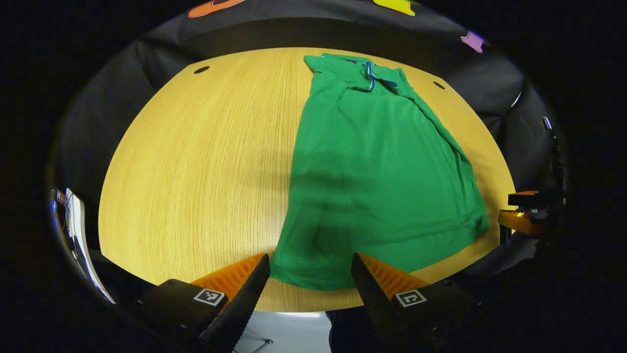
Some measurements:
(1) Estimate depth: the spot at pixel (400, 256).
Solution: ~0.145 m
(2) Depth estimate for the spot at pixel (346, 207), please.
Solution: ~0.164 m
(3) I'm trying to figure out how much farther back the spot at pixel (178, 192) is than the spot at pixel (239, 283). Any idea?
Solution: ~0.076 m
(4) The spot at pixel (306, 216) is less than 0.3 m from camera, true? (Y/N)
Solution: Y
